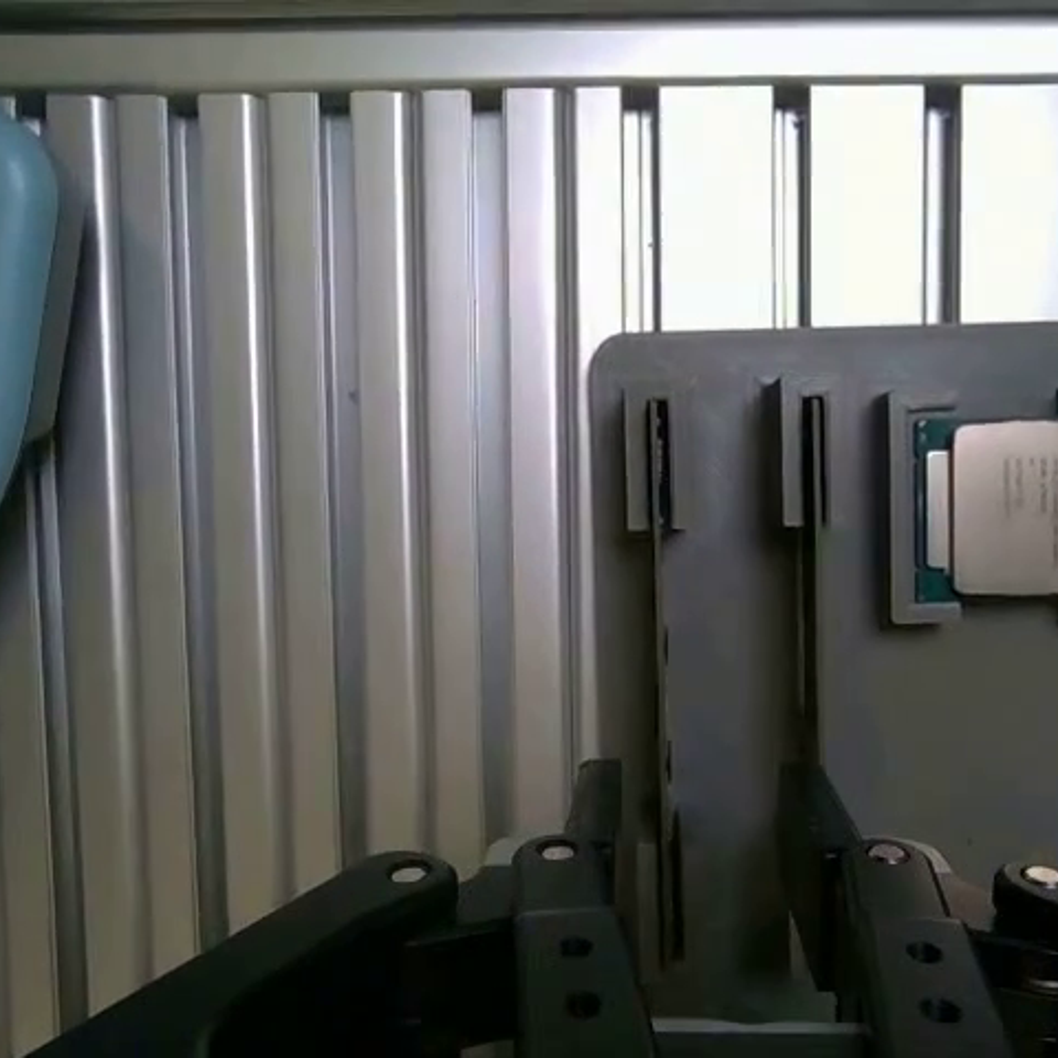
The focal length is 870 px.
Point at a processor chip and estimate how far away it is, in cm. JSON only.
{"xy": [1026, 479], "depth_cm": 21.0}
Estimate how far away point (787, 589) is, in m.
0.225
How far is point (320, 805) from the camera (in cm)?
23.7
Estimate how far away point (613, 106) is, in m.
0.229
